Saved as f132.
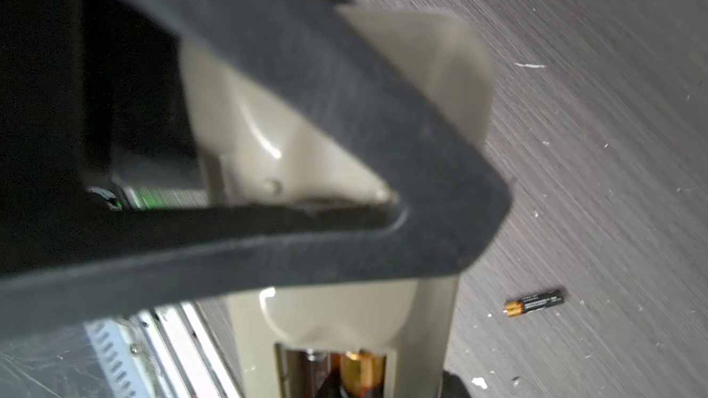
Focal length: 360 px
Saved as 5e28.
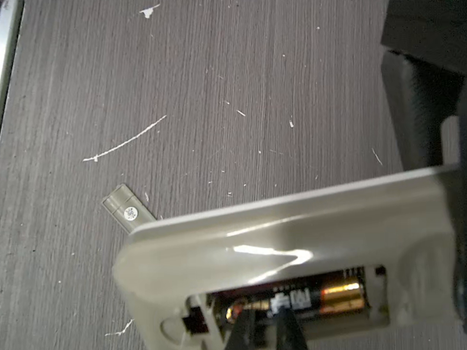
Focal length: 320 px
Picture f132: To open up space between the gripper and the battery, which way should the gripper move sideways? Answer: left
